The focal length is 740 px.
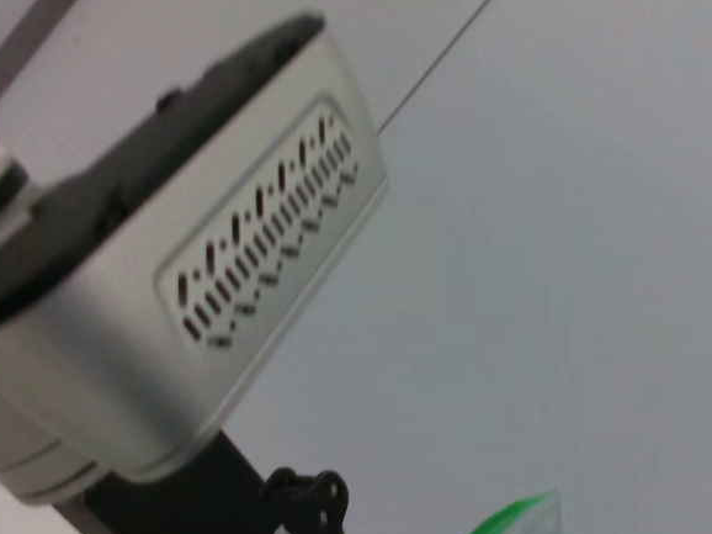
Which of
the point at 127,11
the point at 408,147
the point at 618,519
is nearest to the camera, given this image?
the point at 618,519

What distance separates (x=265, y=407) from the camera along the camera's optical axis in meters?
0.559

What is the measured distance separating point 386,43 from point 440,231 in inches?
6.63

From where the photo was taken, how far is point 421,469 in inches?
19.62

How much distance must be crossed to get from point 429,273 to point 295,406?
139 millimetres

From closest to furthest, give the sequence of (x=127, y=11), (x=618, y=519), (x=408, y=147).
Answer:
(x=618, y=519) → (x=408, y=147) → (x=127, y=11)

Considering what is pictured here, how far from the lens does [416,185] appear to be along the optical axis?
555 millimetres

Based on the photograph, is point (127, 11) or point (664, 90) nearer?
point (664, 90)

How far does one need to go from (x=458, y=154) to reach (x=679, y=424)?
0.771ft

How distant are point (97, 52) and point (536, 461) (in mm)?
557

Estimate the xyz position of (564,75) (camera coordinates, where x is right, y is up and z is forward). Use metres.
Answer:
(0.147, 0.134, 0.526)

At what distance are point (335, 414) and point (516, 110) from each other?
25.4 centimetres

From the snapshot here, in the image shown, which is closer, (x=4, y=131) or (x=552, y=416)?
(x=552, y=416)

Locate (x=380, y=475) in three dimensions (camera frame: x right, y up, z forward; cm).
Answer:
(1.6, -14.2, 50.9)

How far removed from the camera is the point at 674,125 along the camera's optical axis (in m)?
0.484

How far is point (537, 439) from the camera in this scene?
47.1 cm

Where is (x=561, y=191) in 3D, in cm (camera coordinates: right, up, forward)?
(13.9, 5.1, 50.5)

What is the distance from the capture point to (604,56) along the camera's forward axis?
0.518 metres

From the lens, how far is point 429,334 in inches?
20.50

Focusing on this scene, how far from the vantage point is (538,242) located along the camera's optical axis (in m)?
0.504

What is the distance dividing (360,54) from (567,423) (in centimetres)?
33.0

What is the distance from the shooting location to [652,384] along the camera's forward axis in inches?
17.69

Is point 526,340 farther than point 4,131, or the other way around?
point 4,131
